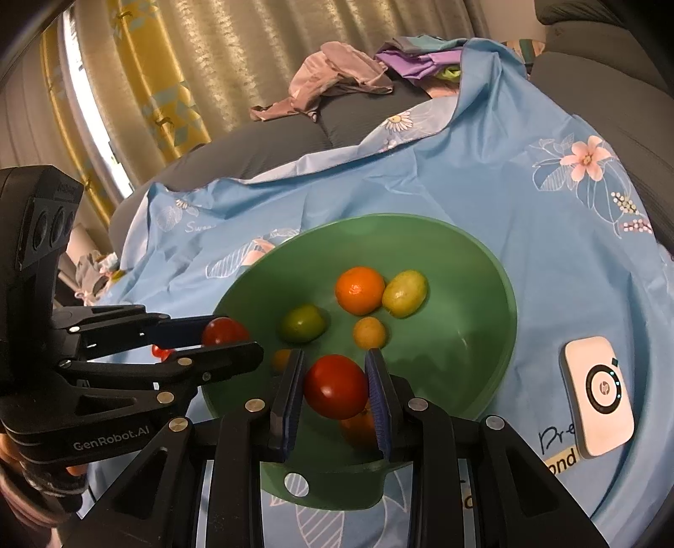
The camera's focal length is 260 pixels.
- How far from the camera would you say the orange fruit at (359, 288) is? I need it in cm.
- 22.2 centimetres
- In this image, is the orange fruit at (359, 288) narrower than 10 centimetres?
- yes
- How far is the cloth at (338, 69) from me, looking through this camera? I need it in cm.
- 43.0 centimetres
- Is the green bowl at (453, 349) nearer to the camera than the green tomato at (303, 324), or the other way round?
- the green bowl
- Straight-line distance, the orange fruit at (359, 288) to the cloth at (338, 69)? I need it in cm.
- 53.6 centimetres
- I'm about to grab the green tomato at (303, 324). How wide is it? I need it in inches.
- 1.7 inches
